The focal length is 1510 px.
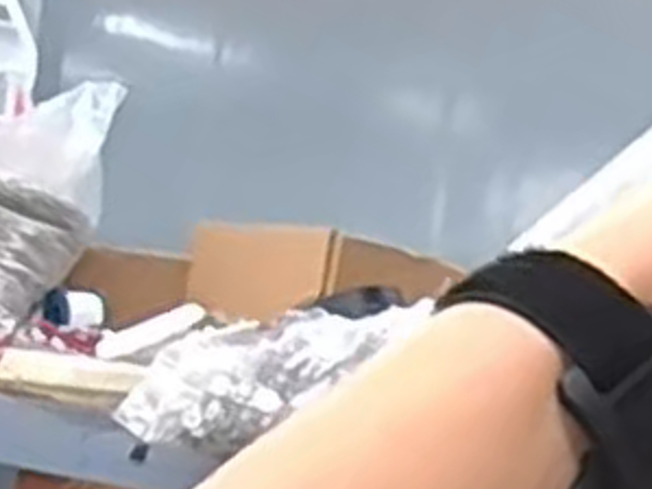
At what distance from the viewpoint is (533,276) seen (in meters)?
0.328

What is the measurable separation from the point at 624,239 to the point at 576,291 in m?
0.018

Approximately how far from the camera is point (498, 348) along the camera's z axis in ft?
1.005

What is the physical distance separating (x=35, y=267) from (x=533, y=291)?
0.504 metres

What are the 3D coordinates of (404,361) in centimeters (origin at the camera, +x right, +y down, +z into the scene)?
(1.6, 2.4, 30.7)

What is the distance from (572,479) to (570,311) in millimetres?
37

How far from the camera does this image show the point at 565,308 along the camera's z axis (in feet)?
1.046

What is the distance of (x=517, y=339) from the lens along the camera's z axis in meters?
0.309

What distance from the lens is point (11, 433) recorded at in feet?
2.329

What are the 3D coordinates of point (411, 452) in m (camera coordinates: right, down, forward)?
(0.016, 0.040, 0.286)

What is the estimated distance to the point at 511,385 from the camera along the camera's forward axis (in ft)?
0.989

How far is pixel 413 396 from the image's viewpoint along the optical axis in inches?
11.69

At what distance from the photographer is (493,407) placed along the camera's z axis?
0.298 m

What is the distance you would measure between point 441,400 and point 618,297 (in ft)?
0.163

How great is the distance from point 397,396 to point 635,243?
0.224 ft

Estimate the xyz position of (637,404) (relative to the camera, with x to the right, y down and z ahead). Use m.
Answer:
(0.064, 0.033, 0.308)

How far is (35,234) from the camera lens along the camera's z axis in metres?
0.791
